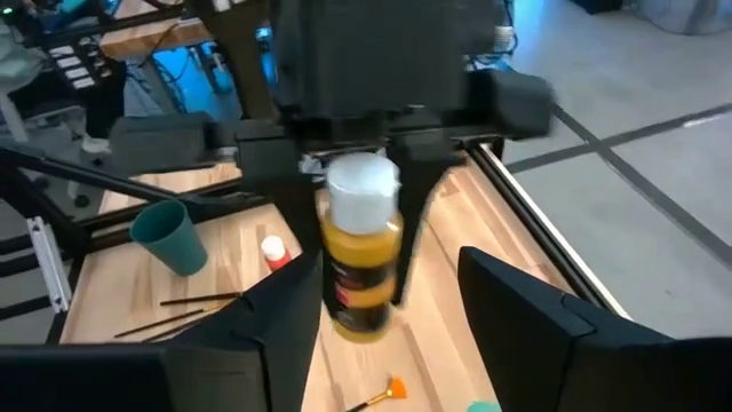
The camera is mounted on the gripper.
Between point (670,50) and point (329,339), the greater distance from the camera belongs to point (670,50).
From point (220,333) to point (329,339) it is 47.2 cm.
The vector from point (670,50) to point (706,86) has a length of 47.0 cm.
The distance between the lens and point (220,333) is 6.0 cm.
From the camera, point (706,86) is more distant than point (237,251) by 158.3 cm.
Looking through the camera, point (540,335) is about 6.9 cm away.
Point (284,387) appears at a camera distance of 7.0 cm.
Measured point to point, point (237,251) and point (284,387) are 58.9 cm apart.
